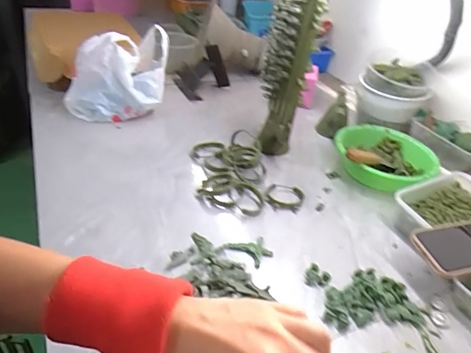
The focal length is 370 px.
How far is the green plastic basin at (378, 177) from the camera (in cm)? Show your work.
Endpoints: (333, 139), (438, 173)
Actual size ≈ 22.8 cm
Size in pixels = √((438 − 333)² + (173 − 139)²) = 110 px
Depth = focal length × actual size ÷ size in pixels = 370 × 22.8 ÷ 110 = 76.7 cm
